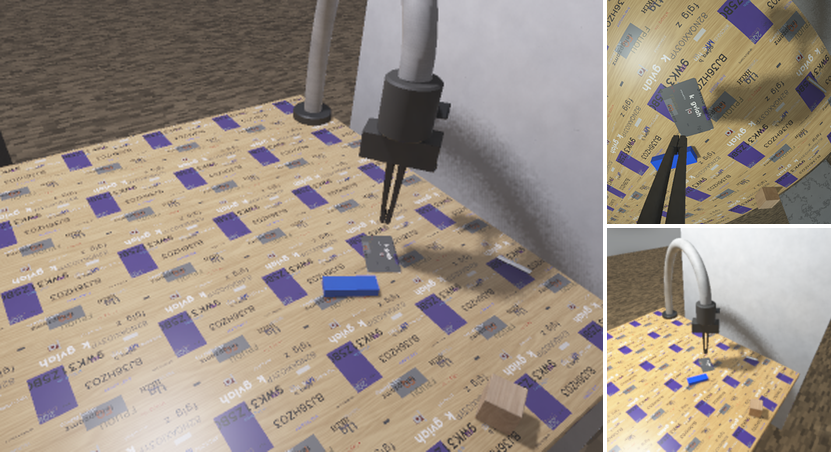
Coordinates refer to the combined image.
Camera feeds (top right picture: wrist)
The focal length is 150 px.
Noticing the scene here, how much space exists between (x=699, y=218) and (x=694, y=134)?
326mm

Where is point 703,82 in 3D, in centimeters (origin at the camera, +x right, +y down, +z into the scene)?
(-2.1, -4.0, 20.1)

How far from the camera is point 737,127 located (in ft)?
0.79

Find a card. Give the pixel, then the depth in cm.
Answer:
[687, 108], 21.5 cm

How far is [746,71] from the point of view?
0.20m

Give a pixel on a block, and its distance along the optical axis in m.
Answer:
[690,159], 0.243 m

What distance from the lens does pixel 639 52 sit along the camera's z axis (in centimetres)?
17.1

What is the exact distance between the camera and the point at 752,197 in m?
0.35

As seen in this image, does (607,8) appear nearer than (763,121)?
Yes

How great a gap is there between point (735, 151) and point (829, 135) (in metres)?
0.22

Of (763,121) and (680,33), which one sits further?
(763,121)

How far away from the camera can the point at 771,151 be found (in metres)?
0.27

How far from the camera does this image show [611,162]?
253mm

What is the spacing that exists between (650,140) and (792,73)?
25.2cm

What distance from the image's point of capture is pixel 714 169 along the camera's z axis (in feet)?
0.92

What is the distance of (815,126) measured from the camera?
0.856 ft

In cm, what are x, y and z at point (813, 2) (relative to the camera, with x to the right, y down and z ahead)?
(29.0, -32.1, 30.8)

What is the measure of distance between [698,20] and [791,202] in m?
1.99
